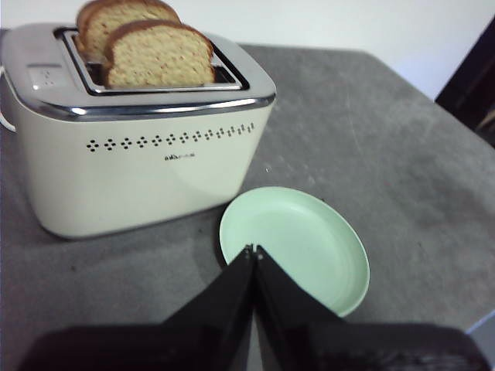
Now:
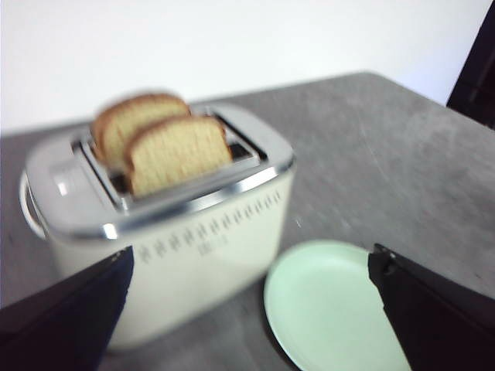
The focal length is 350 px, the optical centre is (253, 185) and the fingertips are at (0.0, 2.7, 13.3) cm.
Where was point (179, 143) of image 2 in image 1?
[164, 48]
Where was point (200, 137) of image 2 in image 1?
[186, 48]
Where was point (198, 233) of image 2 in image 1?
[167, 140]
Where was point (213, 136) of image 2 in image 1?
[200, 51]
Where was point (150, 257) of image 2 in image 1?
[115, 149]
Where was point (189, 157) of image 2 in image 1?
[171, 65]
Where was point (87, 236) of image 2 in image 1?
[54, 111]
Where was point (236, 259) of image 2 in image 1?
[200, 178]
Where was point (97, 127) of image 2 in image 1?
[83, 16]
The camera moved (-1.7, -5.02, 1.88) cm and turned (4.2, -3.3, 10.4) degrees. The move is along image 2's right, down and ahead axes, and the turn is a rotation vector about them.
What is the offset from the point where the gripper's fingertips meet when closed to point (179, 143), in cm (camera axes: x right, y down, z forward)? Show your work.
In image 1: (164, 48)
Lens distortion: small
With the camera's turn undone = (164, 48) rotated by (-4.2, 3.3, -10.4) degrees = (167, 94)
Parallax in y = 94 − 143 = -49 px
Pixels from centre = 94 − 185 = -91 px
Depth = (focal length × move down − pixels from centre × move ahead) ÷ parallax = (350 × (-5.02) − (-91) × 1.88) ÷ (-49) = (-1757 − (-171.08)) ÷ (-49) = -1585.92 ÷ (-49) = 32.4 cm
Right of the camera = (x − centre x) × depth ÷ focal length = (179 − 253) × 32.4 ÷ 350 = -6.9 cm
Down from the camera = (y − centre y) × depth ÷ focal length = (143 − 185) × 32.4 ÷ 350 = -3.9 cm
Offset = (right, down, depth) − fingertips = (-6.9, -3.9, 32.4) − (0.0, 2.7, 13.3) = (-6.9, -6.6, 19.1) cm
Between the fingers? no
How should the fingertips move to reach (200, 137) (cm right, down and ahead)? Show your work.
In image 1: (186, 48)
Lens distortion: small
With the camera's turn undone = (186, 48) rotated by (-4.2, 3.3, -10.4) degrees = (187, 90)
Parallax in y = 90 − 137 = -47 px
Pixels from centre = 90 − 185 = -95 px
Depth = (focal length × move down − pixels from centre × move ahead) ÷ parallax = (350 × (-5.02) − (-95) × 1.88) ÷ (-47) = (-1757 − (-178.6)) ÷ (-47) = -1578.4 ÷ (-47) = 33.6 cm
Right of the camera = (x − centre x) × depth ÷ focal length = (200 − 253) × 33.6 ÷ 350 = -5.1 cm
Down from the camera = (y − centre y) × depth ÷ focal length = (137 − 185) × 33.6 ÷ 350 = -4.6 cm
Offset = (right, down, depth) − fingertips = (-5.1, -4.6, 33.6) − (0.0, 2.7, 13.3) = (-5.1, -7.3, 20.3) cm
Between the fingers? no
